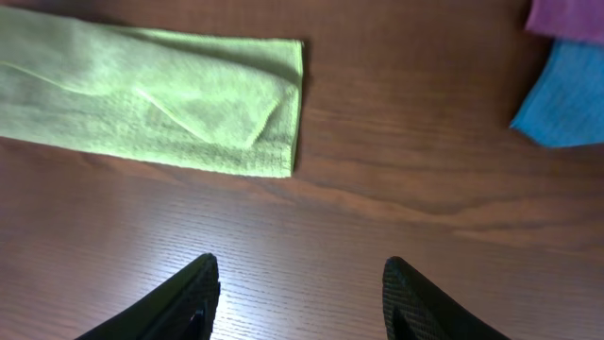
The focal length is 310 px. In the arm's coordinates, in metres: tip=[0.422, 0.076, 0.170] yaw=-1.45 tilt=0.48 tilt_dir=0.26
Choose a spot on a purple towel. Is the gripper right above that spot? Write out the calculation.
Purple towel: at (569, 19)
Where the gripper would land: (314, 217)
Error right in the picture ≈ 0.203 m
Error up in the picture ≈ 0.163 m
Picture right, in the arm's axes = (cos(yaw), sin(yaw)) = (cos(-1.45), sin(-1.45)) = (0.121, -0.993)
Picture up, in the arm's axes = (-sin(yaw), cos(yaw)) = (0.993, 0.121)
Move = error right × picture right + error up × picture up = 0.203 × (0.121, -0.993) + 0.163 × (0.993, 0.121) = (0.186, -0.182) m
Target = tip + move = (0.422, 0.076) + (0.186, -0.182) = (0.608, -0.106) m
Distance to move = √(0.186² + (-0.182)²) = 0.260 m
Lined up (within 0.02 m)? 0.260 ≥ 0.02, so no
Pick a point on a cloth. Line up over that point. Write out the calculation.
Cloth: at (179, 99)
Where the gripper would land: (314, 217)
Error right in the picture ≈ -0.122 m
Error up in the picture ≈ 0.105 m
Picture right, in the arm's axes = (cos(yaw), sin(yaw)) = (cos(-1.45), sin(-1.45)) = (0.121, -0.993)
Picture up, in the arm's axes = (-sin(yaw), cos(yaw)) = (0.993, 0.121)
Move = error right × picture right + error up × picture up = -0.122 × (0.121, -0.993) + 0.105 × (0.993, 0.121) = (0.090, 0.134) m
Target = tip + move = (0.422, 0.076) + (0.090, 0.134) = (0.512, 0.210) m
Distance to move = √(0.090² + 0.134²) = 0.161 m
Already lined up (within 0.02 m)? 0.161 ≥ 0.02, so no
